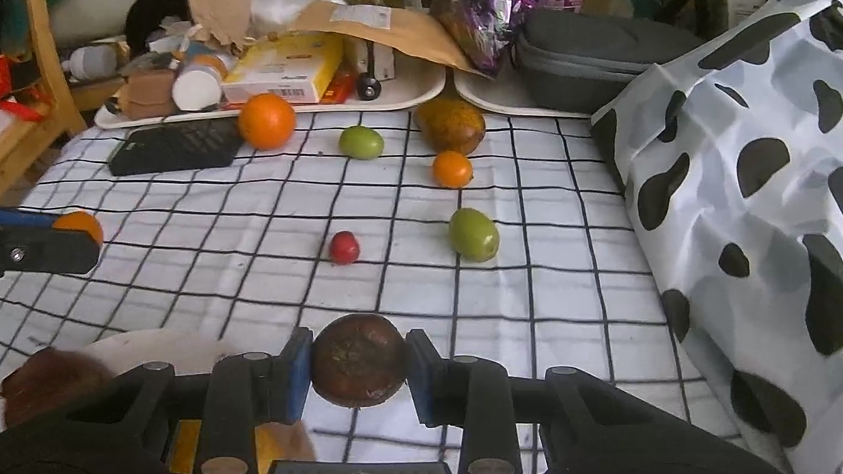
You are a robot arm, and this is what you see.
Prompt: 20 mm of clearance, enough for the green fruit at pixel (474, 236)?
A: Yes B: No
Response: B

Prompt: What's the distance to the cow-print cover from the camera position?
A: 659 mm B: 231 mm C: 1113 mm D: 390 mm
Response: B

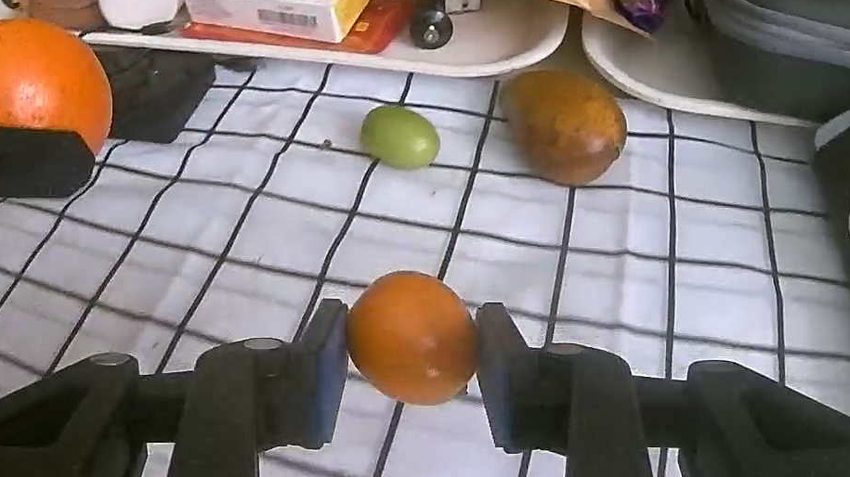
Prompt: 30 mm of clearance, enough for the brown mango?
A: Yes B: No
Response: B

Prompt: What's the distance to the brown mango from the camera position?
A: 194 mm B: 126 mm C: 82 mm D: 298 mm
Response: D

